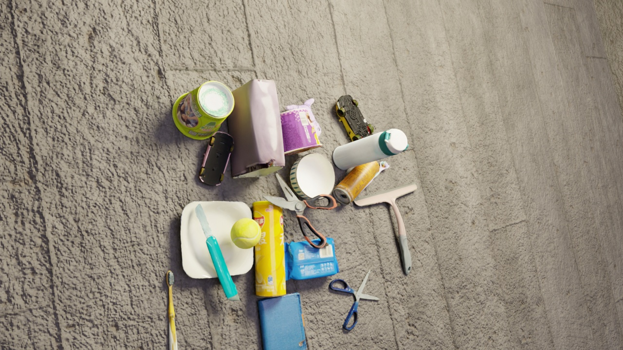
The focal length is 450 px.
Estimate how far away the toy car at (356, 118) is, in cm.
123.4
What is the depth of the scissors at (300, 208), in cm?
103.8
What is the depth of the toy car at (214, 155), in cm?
99.5
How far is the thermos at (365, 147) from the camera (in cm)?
112.5
